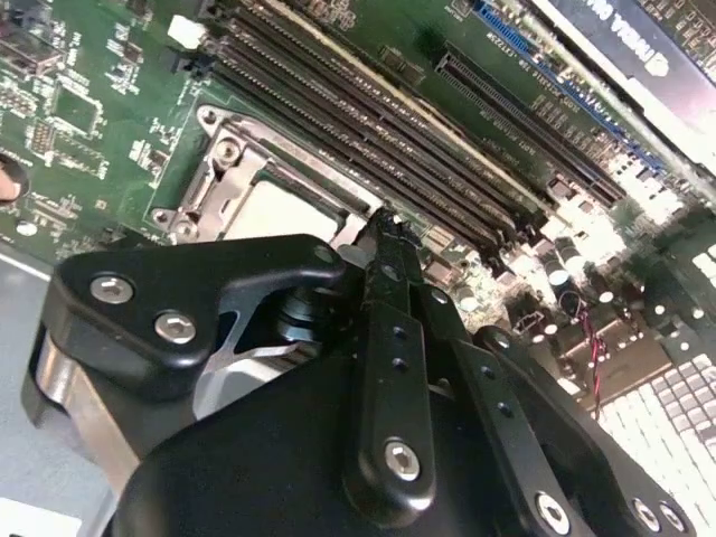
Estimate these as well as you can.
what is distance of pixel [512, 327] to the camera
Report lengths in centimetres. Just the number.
21.3
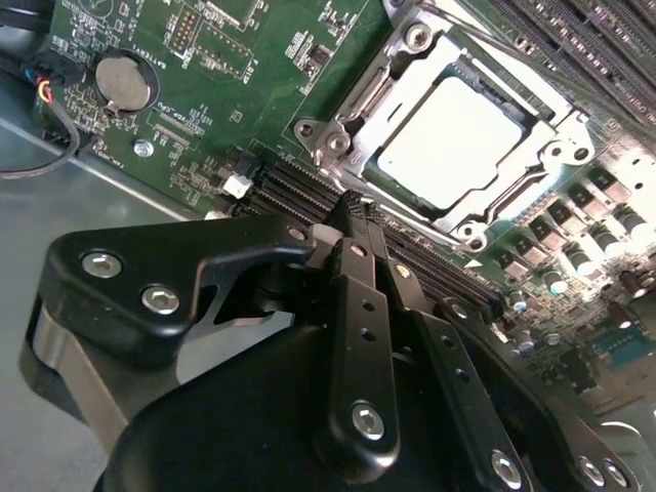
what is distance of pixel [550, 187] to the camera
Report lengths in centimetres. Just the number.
16.9
